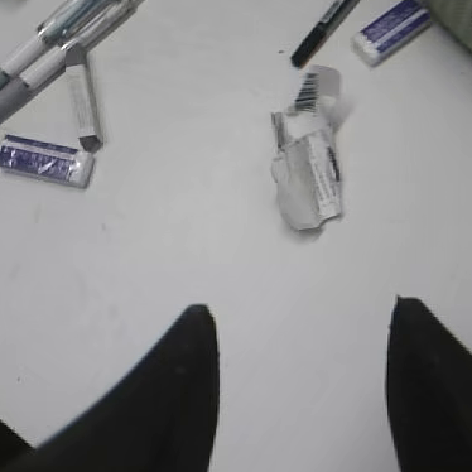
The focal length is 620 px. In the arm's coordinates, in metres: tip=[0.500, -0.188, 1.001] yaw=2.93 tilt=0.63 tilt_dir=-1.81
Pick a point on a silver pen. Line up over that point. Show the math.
Silver pen: at (49, 67)
Where the gripper would land: (292, 347)
Gap right in the picture ≈ -0.143 m
Gap up in the picture ≈ 0.165 m
Picture right, in the arm's axes = (cos(yaw), sin(yaw)) = (cos(2.93), sin(2.93)) = (-0.978, 0.210)
Picture up, in the arm's axes = (-sin(yaw), cos(yaw)) = (-0.210, -0.978)
Move = gap right × picture right + gap up × picture up = -0.143 × (-0.978, 0.210) + 0.165 × (-0.210, -0.978) = (0.105, -0.191) m
New position = tip + move = (0.500, -0.188) + (0.105, -0.191) = (0.605, -0.379) m
Distance to move = √(0.105² + (-0.191)²) = 0.218 m
Already lined up (within 0.02 m)? 0.218 ≥ 0.02, so no
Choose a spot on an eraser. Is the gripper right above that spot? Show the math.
Eraser: at (394, 29)
Where the gripper would land: (292, 347)
Gap right in the picture ≈ 0.063 m
Gap up in the picture ≈ 0.188 m
Picture right, in the arm's axes = (cos(yaw), sin(yaw)) = (cos(2.93), sin(2.93)) = (-0.978, 0.210)
Picture up, in the arm's axes = (-sin(yaw), cos(yaw)) = (-0.210, -0.978)
Move = gap right × picture right + gap up × picture up = 0.063 × (-0.978, 0.210) + 0.188 × (-0.210, -0.978) = (-0.101, -0.171) m
New position = tip + move = (0.500, -0.188) + (-0.101, -0.171) = (0.399, -0.359) m
Distance to move = √((-0.101)² + (-0.171)²) = 0.199 m
Lined up (within 0.02 m)? 0.199 ≥ 0.02, so no
